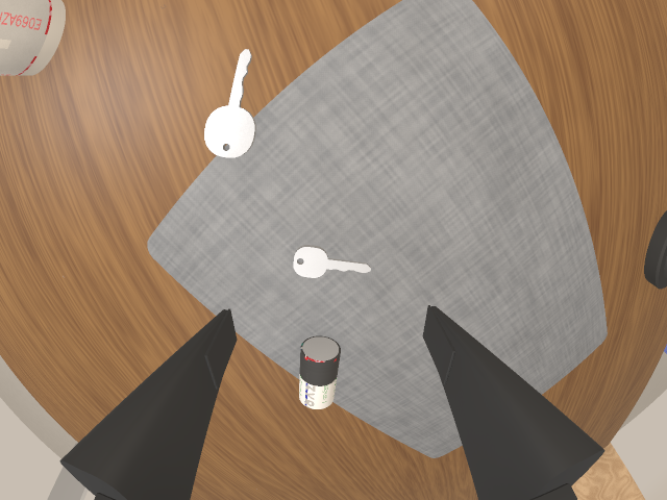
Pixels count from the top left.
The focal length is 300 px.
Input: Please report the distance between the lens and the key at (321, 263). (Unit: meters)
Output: 0.172
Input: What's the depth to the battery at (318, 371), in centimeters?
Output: 17.7
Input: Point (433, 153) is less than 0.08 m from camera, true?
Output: Nope
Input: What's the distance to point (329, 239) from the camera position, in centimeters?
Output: 17.0
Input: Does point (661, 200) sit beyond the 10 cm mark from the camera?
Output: Yep
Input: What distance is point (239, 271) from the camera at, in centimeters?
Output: 17.6
